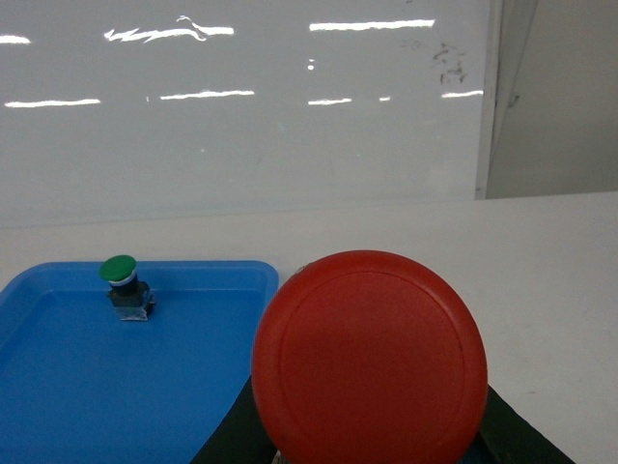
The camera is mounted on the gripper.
- quick q: the blue tray at (58, 388) farther from cam than the spot at pixel (534, 442)? (yes/no)
- Yes
- Could you estimate how far the spot at pixel (455, 139) is from the camera?
- ~621 mm
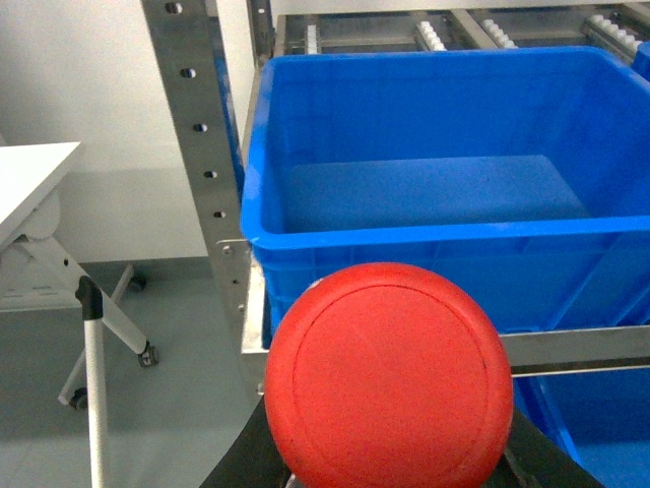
- quick q: the spot at pixel (626, 23) farther from cam than the red button at (388, 376)? (yes/no)
- Yes
- Could you estimate how far the spot at pixel (634, 186) is from the camera?
- ~468 mm
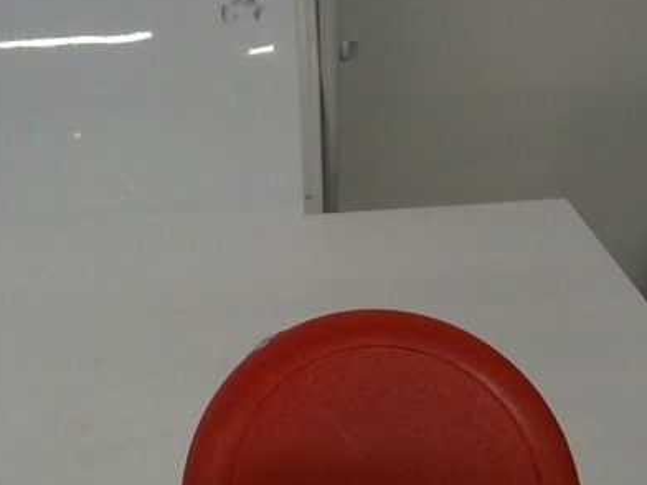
- quick q: the spot at pixel (42, 436) farther from cam than the spot at pixel (220, 35)? (yes/no)
- No
- Could you estimate how far the spot at pixel (482, 459) is from the camera?
- ~64 mm
